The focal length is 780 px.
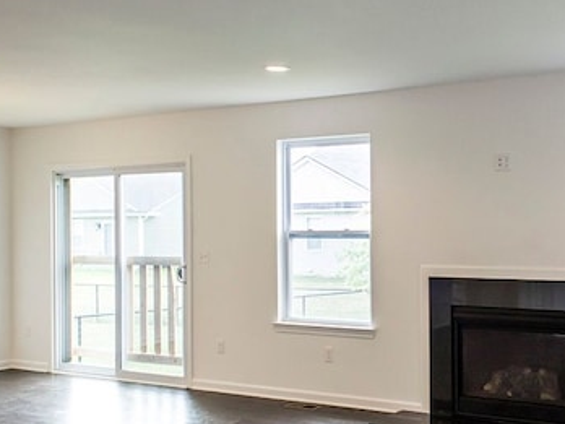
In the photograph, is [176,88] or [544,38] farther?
[176,88]

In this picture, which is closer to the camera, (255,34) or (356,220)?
(255,34)

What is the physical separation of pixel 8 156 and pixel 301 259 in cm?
352

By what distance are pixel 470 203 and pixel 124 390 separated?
3.34 meters

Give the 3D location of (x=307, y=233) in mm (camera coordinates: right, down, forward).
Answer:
(203, 168, 6205)

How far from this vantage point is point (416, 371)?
18.1 ft

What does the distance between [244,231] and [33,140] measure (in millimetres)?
2739

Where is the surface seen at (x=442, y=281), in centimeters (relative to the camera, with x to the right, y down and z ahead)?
(112, 49, 539)

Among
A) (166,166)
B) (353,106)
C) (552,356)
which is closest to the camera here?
(552,356)

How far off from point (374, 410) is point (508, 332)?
3.98 ft

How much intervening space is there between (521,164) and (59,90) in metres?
3.31

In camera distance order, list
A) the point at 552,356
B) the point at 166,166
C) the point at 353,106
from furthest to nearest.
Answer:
the point at 166,166, the point at 353,106, the point at 552,356

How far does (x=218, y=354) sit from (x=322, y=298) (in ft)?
3.58

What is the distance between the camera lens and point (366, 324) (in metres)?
5.84

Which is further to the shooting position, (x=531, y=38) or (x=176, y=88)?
(x=176, y=88)

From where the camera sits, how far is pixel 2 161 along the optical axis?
806cm

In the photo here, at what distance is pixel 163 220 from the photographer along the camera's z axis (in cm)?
706

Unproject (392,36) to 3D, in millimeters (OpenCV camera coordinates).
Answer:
(576, -919, 4075)

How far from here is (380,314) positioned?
5709mm

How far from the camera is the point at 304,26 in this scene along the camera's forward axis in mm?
3904

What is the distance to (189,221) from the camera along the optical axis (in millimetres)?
6780

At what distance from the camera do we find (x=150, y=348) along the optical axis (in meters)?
7.13

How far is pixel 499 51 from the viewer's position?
4352 millimetres
